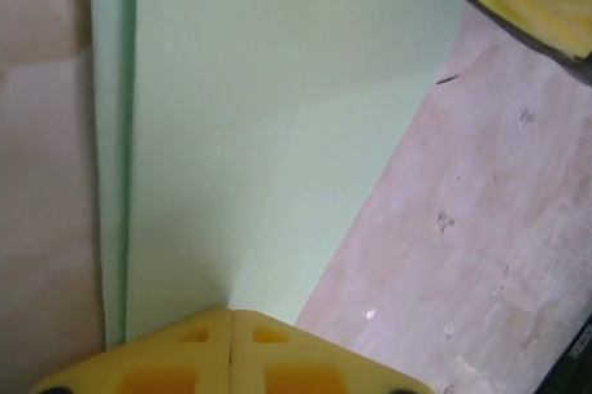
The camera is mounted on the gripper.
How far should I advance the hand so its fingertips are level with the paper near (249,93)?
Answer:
7 millimeters
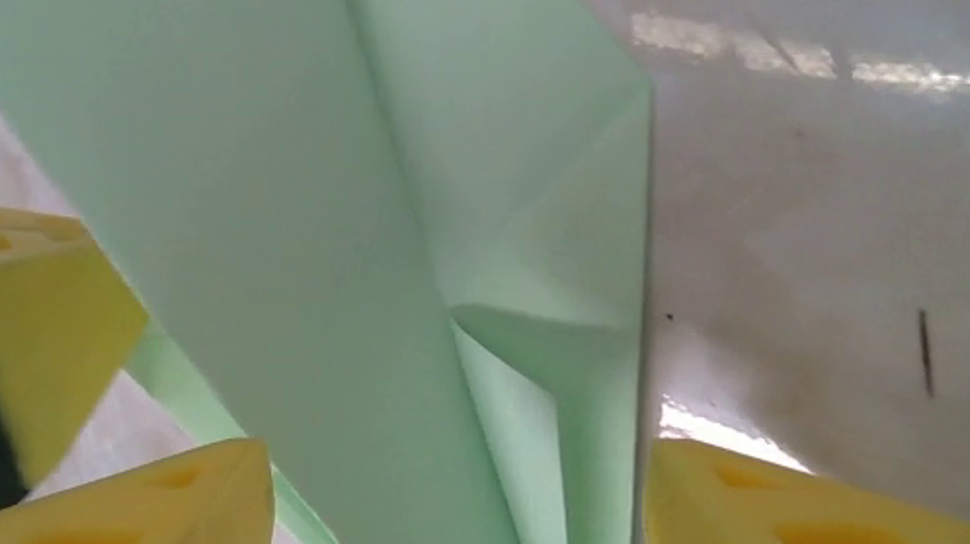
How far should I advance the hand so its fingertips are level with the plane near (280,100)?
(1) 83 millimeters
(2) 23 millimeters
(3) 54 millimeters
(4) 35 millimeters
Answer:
3
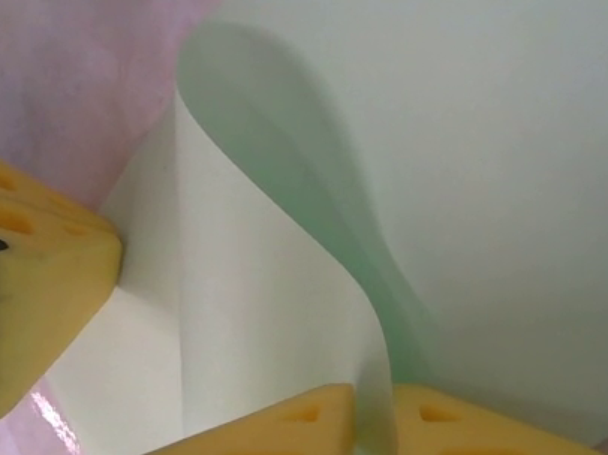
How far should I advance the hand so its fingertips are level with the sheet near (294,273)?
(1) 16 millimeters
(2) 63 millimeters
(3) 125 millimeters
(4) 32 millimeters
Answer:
1
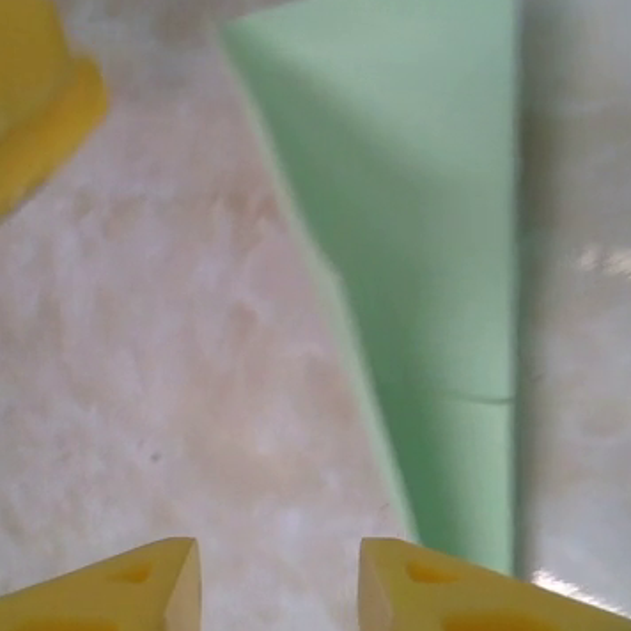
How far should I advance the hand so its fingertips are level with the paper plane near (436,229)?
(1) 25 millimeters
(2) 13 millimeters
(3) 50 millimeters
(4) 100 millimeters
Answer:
4
